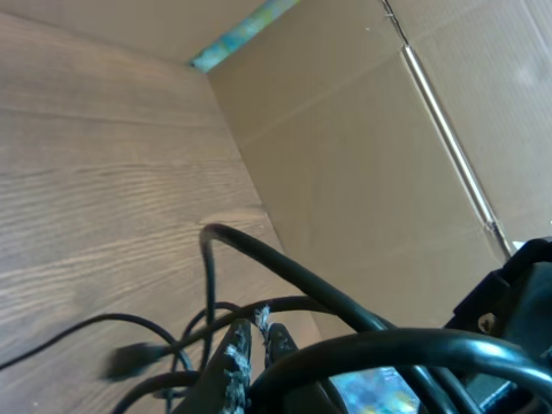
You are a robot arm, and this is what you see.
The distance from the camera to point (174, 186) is 69 cm.
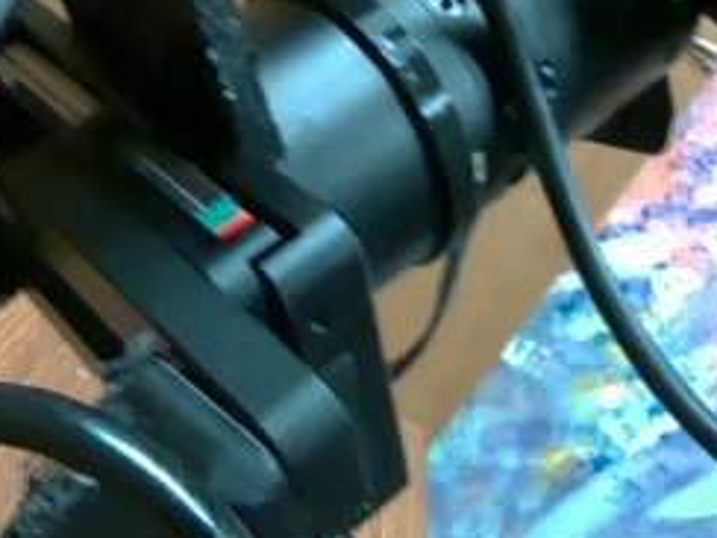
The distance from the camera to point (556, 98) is 17 cm.
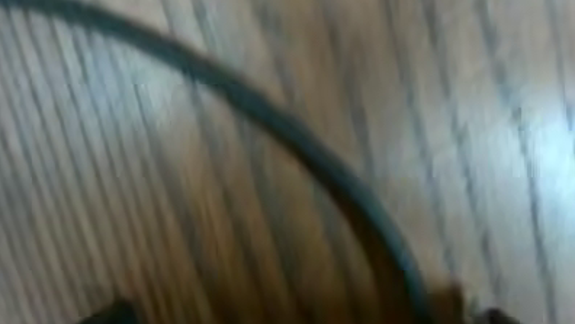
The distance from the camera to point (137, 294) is 10 cm.
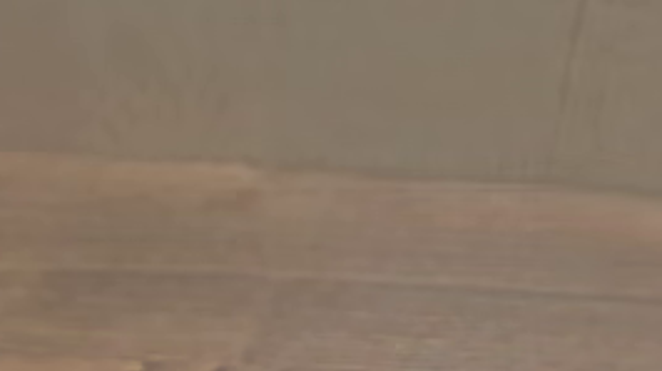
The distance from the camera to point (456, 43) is 59 cm.
